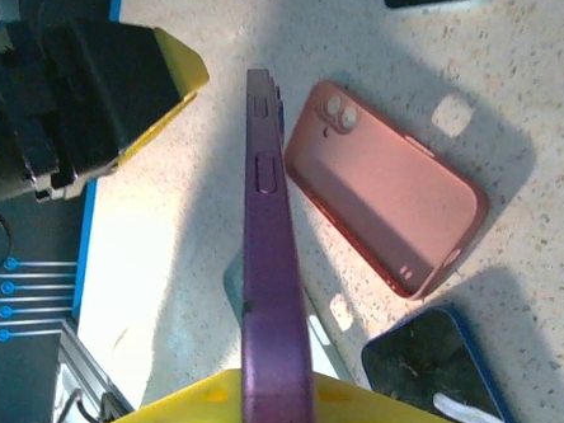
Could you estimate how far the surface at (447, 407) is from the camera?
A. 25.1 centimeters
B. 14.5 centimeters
A. 25.1 centimeters
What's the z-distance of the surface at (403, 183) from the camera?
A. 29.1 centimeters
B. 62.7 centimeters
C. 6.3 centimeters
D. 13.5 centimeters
A. 29.1 centimeters
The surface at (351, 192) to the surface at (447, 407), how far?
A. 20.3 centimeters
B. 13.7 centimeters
B. 13.7 centimeters
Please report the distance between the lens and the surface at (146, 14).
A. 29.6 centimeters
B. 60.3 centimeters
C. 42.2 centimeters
B. 60.3 centimeters
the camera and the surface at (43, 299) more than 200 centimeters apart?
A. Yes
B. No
B. No
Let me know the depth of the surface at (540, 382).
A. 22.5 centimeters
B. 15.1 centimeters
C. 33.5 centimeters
A. 22.5 centimeters
